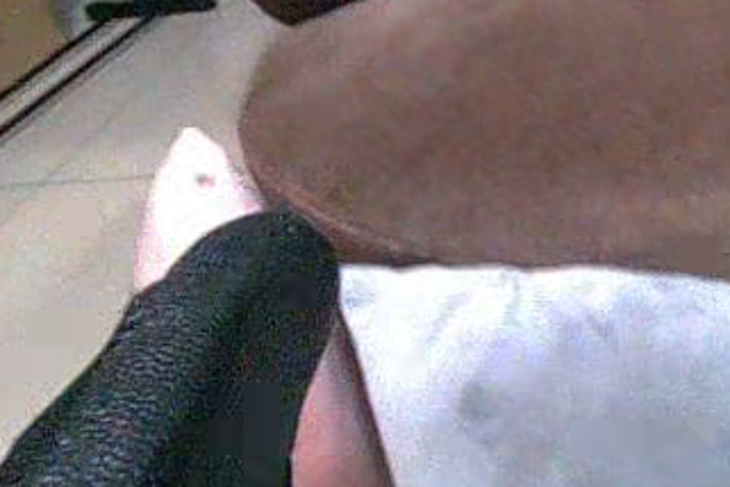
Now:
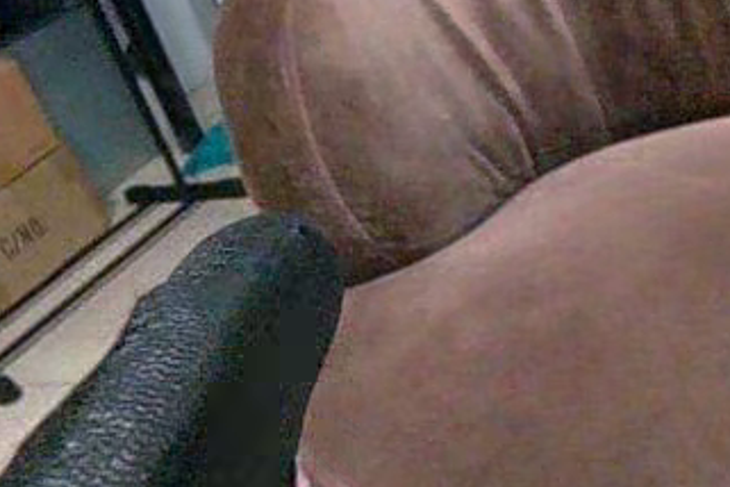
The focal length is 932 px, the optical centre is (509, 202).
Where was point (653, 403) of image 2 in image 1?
[602, 76]
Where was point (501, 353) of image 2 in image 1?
[451, 48]
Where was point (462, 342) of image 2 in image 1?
[412, 44]
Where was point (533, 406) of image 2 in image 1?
[480, 88]
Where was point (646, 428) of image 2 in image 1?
[594, 98]
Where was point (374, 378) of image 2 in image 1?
[322, 85]
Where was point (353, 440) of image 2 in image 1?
[300, 140]
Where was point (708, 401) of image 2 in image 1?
[657, 71]
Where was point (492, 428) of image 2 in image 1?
[438, 111]
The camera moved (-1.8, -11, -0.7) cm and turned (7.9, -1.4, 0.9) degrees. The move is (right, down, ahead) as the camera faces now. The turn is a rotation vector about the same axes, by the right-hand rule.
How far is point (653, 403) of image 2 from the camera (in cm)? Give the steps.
Same point in image 1: (602, 76)
Lens distortion: small
Corrected for the turn = (602, 76) rotated by (-7.9, 1.4, -0.9) degrees = (623, 203)
Shift in y = 203 - 403 = -200 px
Pixels from centre = 203 - 202 = 1 px
Depth = (focal length * move down - pixels from centre * move ahead) / shift = (932 * (-11) - 1 * (-0.7)) / (-200) = (-10252 - (-0.7)) / (-200) = -10251.3 / (-200) = 51.3 cm
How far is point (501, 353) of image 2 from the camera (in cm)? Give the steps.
Same point in image 1: (451, 48)
Lens distortion: small
Corrected for the turn = (451, 48) rotated by (-7.9, 1.4, -0.9) degrees = (473, 179)
Shift in y = 179 - 353 = -174 px
Pixels from centre = 179 - 202 = -23 px
Depth = (focal length * move down - pixels from centre * move ahead) / shift = (932 * (-11) - (-23) * (-0.7)) / (-174) = (-10252 - 16.1) / (-174) = -10268.1 / (-174) = 59.0 cm
